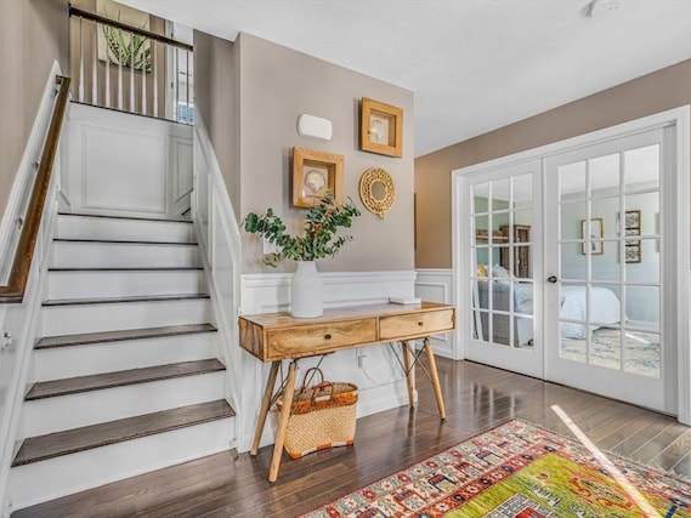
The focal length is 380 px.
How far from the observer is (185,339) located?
2331mm

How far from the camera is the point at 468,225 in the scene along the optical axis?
3.95 meters

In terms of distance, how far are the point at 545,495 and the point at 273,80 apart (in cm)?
260

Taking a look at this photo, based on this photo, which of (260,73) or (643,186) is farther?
(643,186)

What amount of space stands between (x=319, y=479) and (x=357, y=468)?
0.21 metres

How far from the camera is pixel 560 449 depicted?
6.73 ft

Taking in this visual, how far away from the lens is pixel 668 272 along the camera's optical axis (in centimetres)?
254

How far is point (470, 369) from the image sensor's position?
3627 mm

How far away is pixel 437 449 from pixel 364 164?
1853 mm

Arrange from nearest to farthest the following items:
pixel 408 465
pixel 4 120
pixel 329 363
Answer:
pixel 4 120, pixel 408 465, pixel 329 363

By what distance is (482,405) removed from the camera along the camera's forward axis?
8.90 ft

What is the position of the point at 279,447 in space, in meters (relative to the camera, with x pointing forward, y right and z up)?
(1.84, -0.32, -0.92)

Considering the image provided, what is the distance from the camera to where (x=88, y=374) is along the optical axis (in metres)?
2.06

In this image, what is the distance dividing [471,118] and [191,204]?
2.74 meters

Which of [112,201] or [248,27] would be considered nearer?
[248,27]

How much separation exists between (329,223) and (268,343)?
726 mm

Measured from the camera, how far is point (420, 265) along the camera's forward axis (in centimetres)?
449

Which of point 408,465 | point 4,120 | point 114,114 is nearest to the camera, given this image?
point 4,120

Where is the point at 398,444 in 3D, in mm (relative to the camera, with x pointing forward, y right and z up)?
(2153, 309, -1069)

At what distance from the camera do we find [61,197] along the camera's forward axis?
10.5 feet

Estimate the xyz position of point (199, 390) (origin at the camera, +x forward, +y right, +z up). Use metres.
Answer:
(2.20, -0.85, -0.76)

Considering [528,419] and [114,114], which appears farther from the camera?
[114,114]

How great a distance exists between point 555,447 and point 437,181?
294 cm
